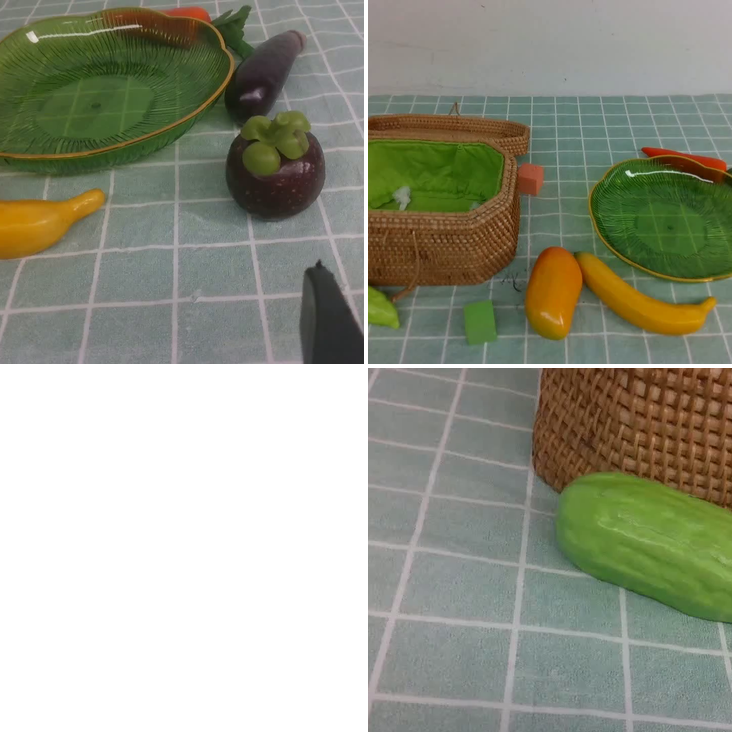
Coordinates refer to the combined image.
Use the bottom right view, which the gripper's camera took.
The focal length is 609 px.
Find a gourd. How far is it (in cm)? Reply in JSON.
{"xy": [678, 550], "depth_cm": 27.5}
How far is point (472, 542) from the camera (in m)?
0.31
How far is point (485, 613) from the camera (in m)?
0.28
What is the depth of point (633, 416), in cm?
27.3
